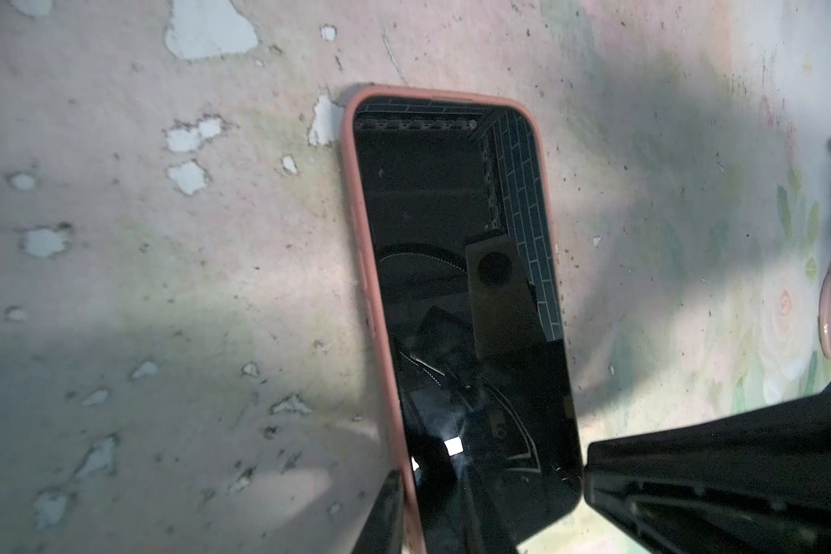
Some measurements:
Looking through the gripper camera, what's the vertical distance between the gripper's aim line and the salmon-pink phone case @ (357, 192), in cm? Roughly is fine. 7 cm up
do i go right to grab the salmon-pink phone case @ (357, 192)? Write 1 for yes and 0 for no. 0
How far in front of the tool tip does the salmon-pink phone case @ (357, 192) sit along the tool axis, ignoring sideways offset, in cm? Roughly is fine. approximately 4 cm
